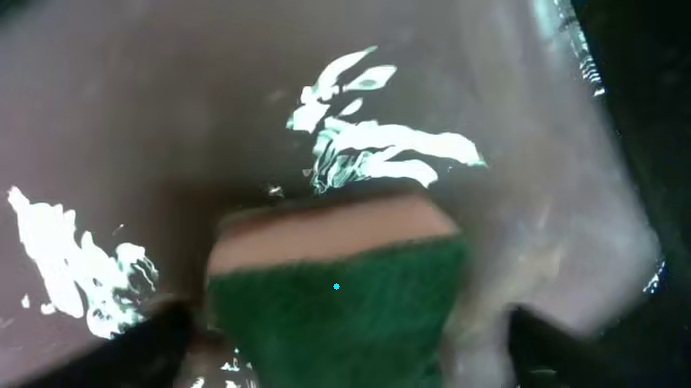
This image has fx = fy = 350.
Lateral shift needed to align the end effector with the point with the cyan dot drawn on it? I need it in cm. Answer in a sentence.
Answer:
It comes to 0.1 centimeters left.
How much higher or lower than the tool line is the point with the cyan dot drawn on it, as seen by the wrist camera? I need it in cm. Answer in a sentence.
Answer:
The point with the cyan dot drawn on it is 2.4 centimeters up.
